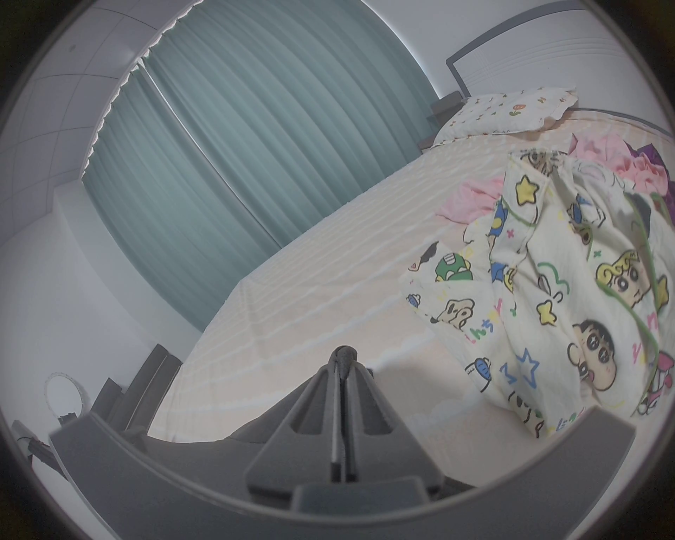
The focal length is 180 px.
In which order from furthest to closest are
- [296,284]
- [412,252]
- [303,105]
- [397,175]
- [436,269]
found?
[303,105] → [397,175] → [296,284] → [412,252] → [436,269]

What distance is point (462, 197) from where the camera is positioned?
0.264 metres

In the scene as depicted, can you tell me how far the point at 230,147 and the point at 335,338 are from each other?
58.10 inches

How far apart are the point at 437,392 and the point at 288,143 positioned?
1.424 meters

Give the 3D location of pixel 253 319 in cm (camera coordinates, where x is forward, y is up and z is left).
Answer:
(49.7, -14.3, 24.7)

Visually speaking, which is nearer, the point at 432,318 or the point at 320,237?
the point at 432,318

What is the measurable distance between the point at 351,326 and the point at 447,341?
0.137 meters

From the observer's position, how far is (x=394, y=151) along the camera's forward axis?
1145 mm

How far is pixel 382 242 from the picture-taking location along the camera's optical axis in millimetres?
382

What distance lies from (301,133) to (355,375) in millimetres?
1399

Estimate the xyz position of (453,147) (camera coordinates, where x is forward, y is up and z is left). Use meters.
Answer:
(0.610, 0.528, -0.502)

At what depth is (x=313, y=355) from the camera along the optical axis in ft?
0.819

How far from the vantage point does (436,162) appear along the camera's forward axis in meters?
0.602

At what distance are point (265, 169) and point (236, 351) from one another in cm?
121.7

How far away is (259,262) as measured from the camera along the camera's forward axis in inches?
59.82

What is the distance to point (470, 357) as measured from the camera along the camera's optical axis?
112 mm

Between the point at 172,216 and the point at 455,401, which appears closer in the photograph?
the point at 455,401

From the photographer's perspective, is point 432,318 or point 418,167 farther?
point 418,167

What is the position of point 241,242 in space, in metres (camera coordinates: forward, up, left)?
(1.417, 0.239, 0.804)

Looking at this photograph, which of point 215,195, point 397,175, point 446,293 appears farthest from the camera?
point 215,195

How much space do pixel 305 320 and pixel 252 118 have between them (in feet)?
4.593

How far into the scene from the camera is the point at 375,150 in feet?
3.737

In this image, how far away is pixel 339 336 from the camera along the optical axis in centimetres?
25.0
